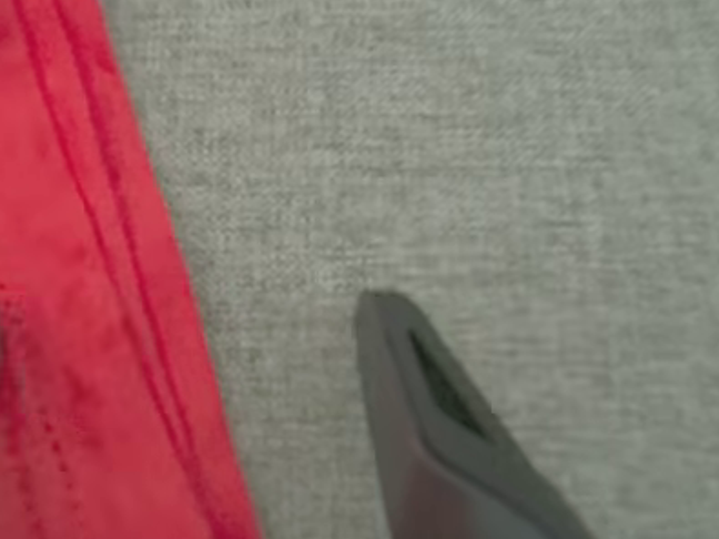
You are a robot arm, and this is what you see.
Work out how far pixel [230, 188] is from the camera's viewpoint. Report lengths in inches. No need to be exact. Leave out the unit.
Answer:
5
Work out how far pixel [639, 259] is from the camera's viewpoint. Report lengths in inches. No need to be exact. Leave out the unit.
Answer:
5
Work out how far pixel [574, 499] is from the camera's viewpoint. Report lengths in inches. No need to be exact. Leave out the unit.
Answer:
4
Work out how far pixel [119, 405] is from the camera's viewpoint. Report lengths in inches. No need to be exact. Leave out the unit.
Answer:
4
Work out how far pixel [454, 148] is from the camera's viewpoint. Report lengths in inches. No need to be exact. Leave out the unit.
Answer:
5
Work out how far pixel [121, 355] is from the camera's viewpoint. Report lengths in inches. No need to be exact. Leave out the unit.
Answer:
4
Pixel [13, 62] — depth, in inches? No need to be exact. Leave out the unit.
Answer:
4
Could you work out the distance between pixel [121, 355] and pixel [454, 148], in inches? No need to be exact. Leave out the unit.
Answer:
2
